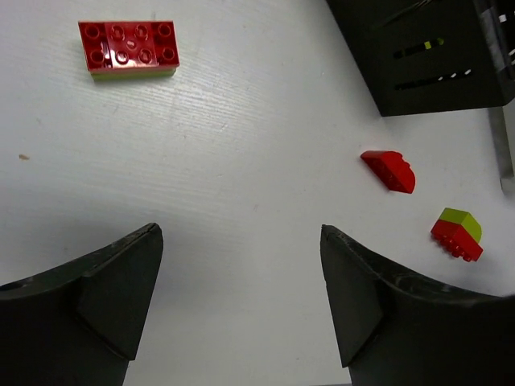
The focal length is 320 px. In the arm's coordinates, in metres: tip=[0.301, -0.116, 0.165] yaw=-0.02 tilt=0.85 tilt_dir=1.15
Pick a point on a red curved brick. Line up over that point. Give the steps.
Red curved brick: pixel (389, 170)
Where the gripper would land: (179, 196)
Error right in the image ≈ 0.217 m
Error up in the image ≈ 0.021 m
Image right, in the arm's axes = (cos(yaw), sin(yaw)) = (cos(-0.02), sin(-0.02)) = (1.000, -0.020)
Image up, in the arm's axes = (-sin(yaw), cos(yaw)) = (0.020, 1.000)
Move = error right × image right + error up × image up = 0.217 × (1.000, -0.020) + 0.021 × (0.020, 1.000) = (0.217, 0.017) m
Goal = tip + move = (0.301, -0.116) + (0.217, 0.017) = (0.518, -0.099) m
Length of the move = √(0.217² + 0.017²) = 0.218 m
Lined up to begin with (within 0.02 m)? 0.218 ≥ 0.02, so no
